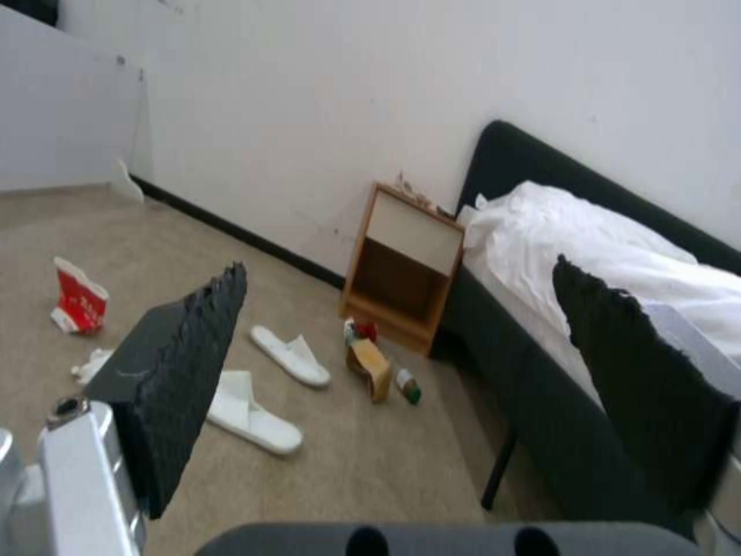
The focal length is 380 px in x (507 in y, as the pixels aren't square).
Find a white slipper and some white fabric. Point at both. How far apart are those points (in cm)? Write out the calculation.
White slipper: pixel (294, 356), depth ≈ 106.1 cm
White fabric: pixel (536, 222), depth ≈ 109.9 cm
Difference across the image ≈ 76.0 cm
Depth difference = 109.9 - 106.1 = 3.8 cm
Distance = sqrt(difference across the image^2 + depth difference^2) = sqrt(76.0^2 + 3.8^2) = 76.1 cm
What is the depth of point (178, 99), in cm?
168.7
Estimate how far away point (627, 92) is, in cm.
171.6
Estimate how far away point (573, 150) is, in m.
1.768
